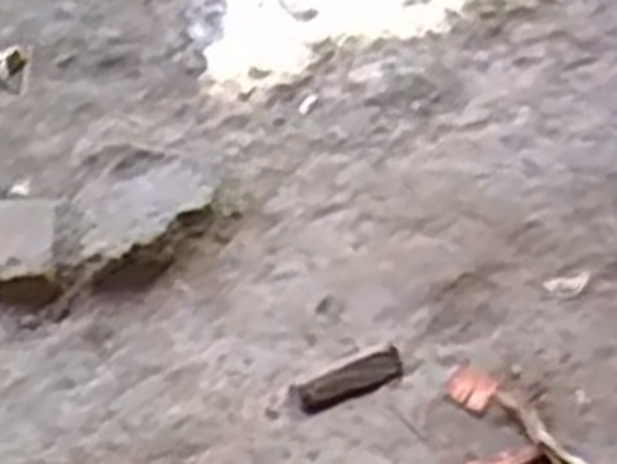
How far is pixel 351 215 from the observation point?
2.360 ft

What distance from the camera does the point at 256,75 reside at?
77.6cm

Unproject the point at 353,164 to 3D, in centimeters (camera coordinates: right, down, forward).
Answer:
(2.4, -3.6, 73.9)

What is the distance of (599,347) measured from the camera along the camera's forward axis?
2.218ft

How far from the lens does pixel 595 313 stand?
689 millimetres

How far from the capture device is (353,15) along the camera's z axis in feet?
2.673

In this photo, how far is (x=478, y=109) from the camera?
2.509 feet

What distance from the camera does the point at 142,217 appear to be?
0.703 meters

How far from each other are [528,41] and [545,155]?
8.4 cm

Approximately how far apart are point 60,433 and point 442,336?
0.191 meters

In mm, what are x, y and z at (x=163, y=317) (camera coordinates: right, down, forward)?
(-73, 43, 687)

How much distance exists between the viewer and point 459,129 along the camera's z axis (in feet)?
2.484

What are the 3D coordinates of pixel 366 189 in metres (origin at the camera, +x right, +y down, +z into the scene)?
(0.030, -0.023, 0.728)

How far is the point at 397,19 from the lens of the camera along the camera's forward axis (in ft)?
2.676

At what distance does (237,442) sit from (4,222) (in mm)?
175
